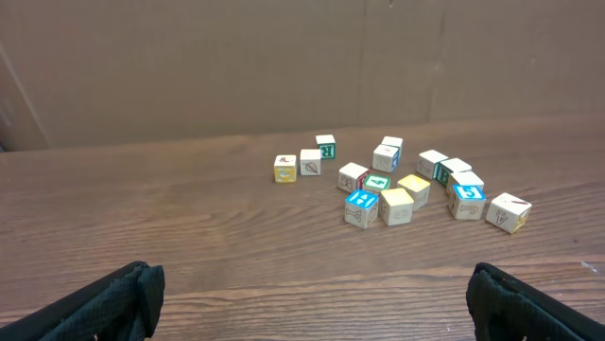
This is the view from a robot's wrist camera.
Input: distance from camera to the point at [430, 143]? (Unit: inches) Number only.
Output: 22
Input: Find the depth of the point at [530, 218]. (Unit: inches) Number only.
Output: 14
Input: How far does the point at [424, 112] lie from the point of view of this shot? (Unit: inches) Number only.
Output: 25
